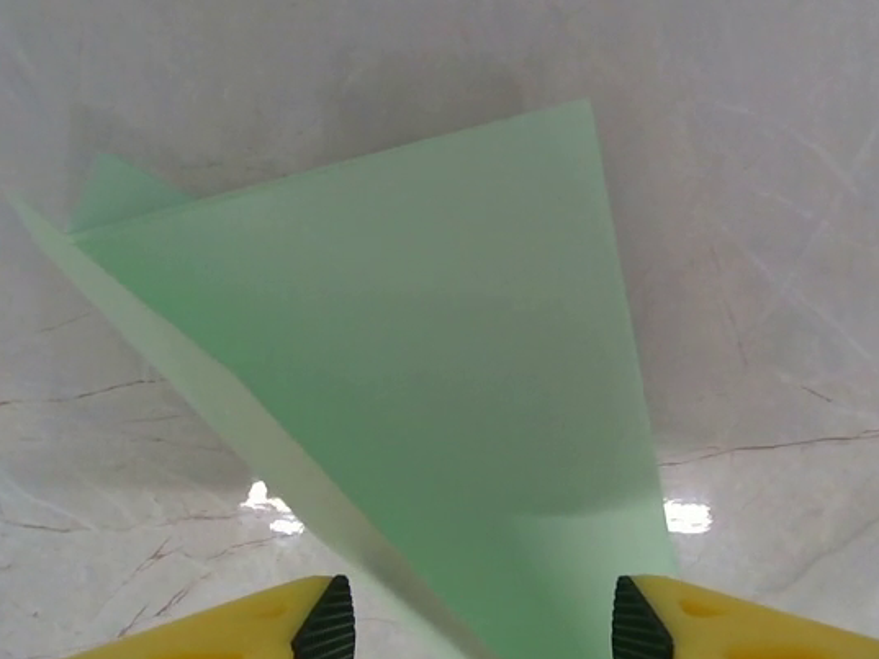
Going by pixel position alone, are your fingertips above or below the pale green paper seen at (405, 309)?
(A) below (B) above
A
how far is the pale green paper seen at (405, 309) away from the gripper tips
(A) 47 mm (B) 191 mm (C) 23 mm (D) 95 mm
A
